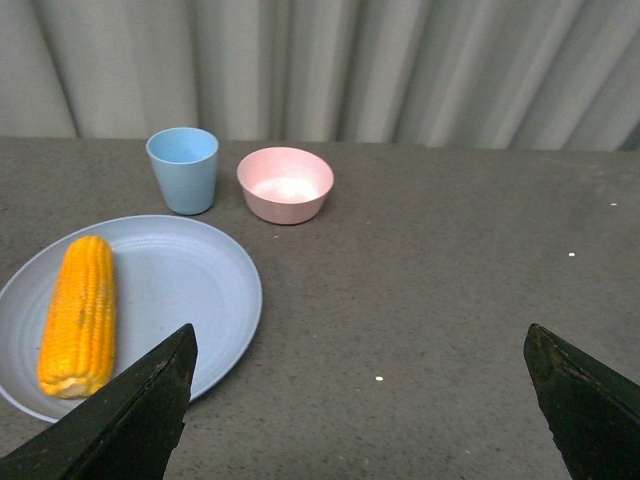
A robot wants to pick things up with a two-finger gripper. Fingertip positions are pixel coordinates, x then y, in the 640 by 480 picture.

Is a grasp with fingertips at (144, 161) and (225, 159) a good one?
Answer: Yes

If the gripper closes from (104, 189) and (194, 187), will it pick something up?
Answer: No

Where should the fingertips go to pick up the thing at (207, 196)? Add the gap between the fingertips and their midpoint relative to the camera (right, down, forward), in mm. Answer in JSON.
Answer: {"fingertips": [[144, 162], [225, 159]], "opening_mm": 90, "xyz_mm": [-157, -97, 463]}

